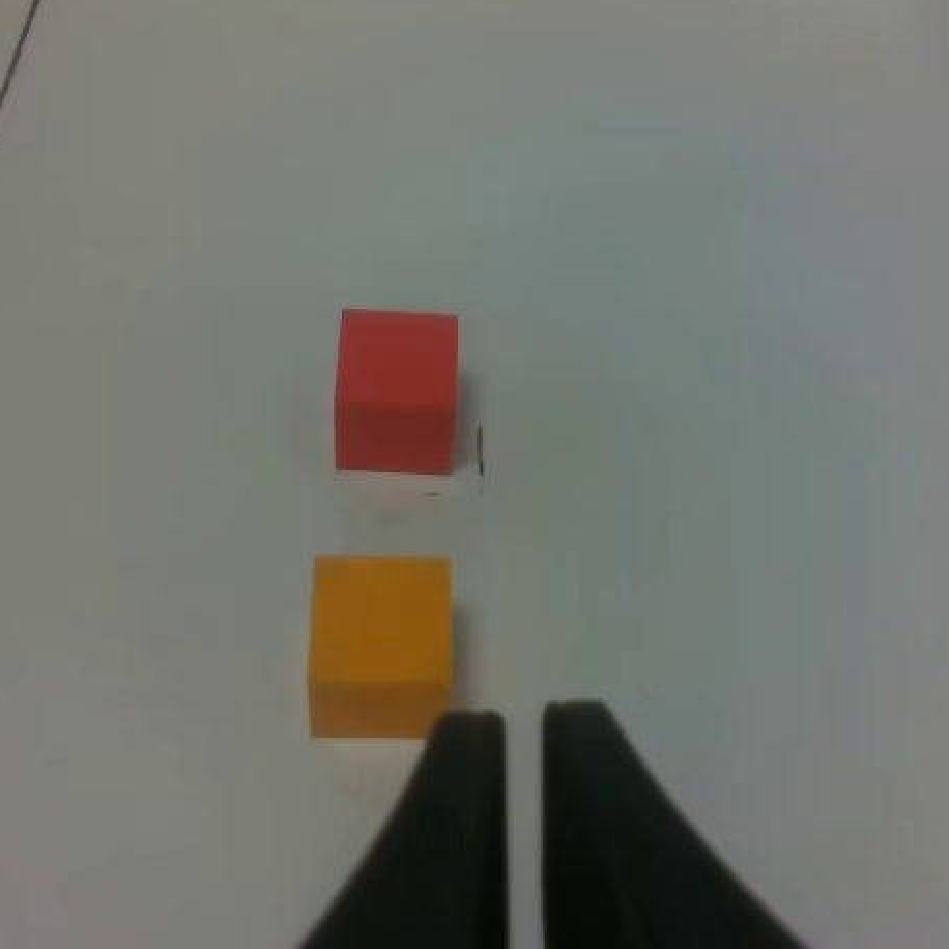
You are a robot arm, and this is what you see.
Relative to the hand, does the orange cube at (380, 622) fall on the left or right?
Options: left | right
-> left
How far must the jaws travel forward to reach the level of the orange cube at (380, 622)?
Options: 5.5 in | 8.4 in
-> 8.4 in
What's the along-axis gap between the gripper tips and the red cube at (394, 405)?
Options: 22.8 in | 11.2 in
-> 11.2 in
The gripper must shift which way to line up with the red cube at (394, 405), left or right?
Options: left | right
-> left
